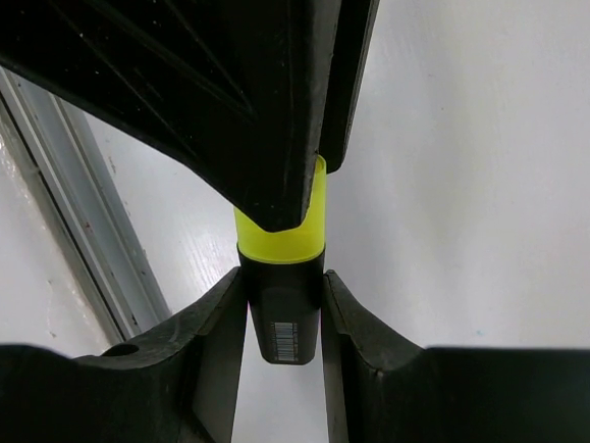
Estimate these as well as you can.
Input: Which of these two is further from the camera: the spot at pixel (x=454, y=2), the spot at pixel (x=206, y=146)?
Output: the spot at pixel (x=454, y=2)
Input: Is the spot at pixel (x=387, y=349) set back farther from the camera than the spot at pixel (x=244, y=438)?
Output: no
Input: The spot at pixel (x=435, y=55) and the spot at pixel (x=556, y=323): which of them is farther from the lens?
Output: the spot at pixel (x=556, y=323)
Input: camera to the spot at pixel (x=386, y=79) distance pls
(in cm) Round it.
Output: 28cm
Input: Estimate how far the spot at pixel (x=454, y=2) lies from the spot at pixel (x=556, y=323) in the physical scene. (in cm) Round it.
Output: 27cm
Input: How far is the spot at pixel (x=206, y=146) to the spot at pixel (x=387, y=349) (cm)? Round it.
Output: 5cm
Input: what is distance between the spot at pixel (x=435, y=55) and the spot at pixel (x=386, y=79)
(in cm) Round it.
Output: 4cm
